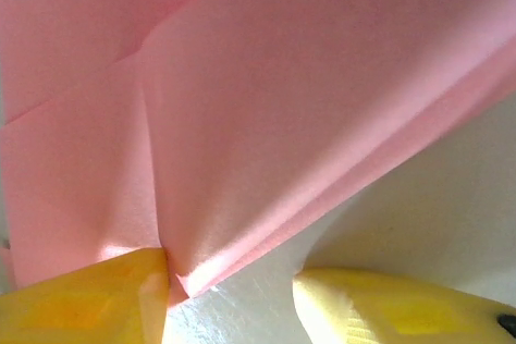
Do the fingers need to come up or go down in the wrist cam's view to aim at the pink paper sheet at pixel (306, 75)? up
How far across, left or right, is the pink paper sheet at pixel (306, 75) from the jaws? 0.8 cm right
